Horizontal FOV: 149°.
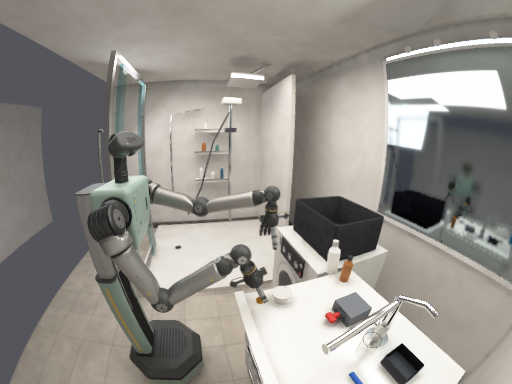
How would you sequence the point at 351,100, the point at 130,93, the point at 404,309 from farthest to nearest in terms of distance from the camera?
1. the point at 130,93
2. the point at 351,100
3. the point at 404,309

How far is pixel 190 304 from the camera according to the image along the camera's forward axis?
1659mm

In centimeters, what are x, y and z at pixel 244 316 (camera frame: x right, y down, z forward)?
(-4.5, 48.7, 66.6)

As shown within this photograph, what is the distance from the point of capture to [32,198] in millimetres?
2159

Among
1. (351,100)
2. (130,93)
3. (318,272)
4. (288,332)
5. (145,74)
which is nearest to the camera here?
(288,332)

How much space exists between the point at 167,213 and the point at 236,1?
3341 millimetres

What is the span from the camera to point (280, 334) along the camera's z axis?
59.8 centimetres

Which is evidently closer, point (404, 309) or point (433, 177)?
point (433, 177)

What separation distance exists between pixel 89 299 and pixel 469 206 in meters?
3.413

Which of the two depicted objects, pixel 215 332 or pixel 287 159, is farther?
pixel 287 159

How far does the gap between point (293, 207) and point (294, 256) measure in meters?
2.298

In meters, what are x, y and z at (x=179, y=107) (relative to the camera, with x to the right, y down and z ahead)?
(-1.293, -1.428, 2.957)

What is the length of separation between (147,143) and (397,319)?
12.139 feet

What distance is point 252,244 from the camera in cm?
281.6

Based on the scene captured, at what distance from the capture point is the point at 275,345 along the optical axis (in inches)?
21.60

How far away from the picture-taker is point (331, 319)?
0.611 m

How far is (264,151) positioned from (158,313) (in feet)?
9.112

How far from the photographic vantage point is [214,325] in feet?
4.724

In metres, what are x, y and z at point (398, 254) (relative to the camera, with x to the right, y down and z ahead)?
(1.266, 0.555, 1.374)

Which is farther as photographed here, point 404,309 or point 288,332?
point 404,309

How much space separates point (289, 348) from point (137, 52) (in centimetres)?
276.0

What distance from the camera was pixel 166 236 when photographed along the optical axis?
2.880m

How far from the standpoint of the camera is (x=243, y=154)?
3.477 meters
